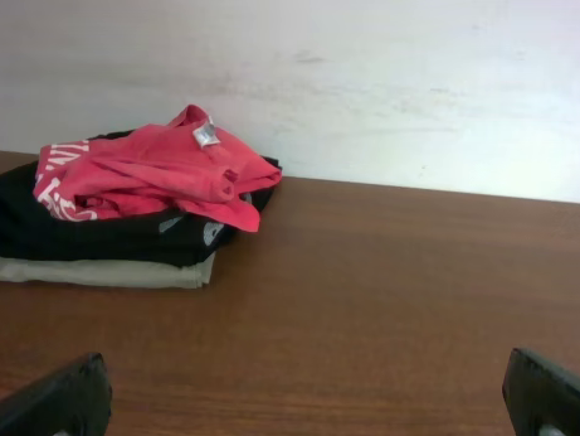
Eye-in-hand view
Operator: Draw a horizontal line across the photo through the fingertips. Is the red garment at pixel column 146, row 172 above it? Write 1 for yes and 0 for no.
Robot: 1.
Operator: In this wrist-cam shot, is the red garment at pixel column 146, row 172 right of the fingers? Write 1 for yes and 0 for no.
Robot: 0
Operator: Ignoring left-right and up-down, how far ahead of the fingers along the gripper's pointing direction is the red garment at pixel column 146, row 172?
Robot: About 0.313 m, forward only.
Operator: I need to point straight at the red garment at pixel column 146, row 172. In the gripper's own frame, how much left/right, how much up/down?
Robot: You'd move 0.161 m to the left and 0.054 m down.
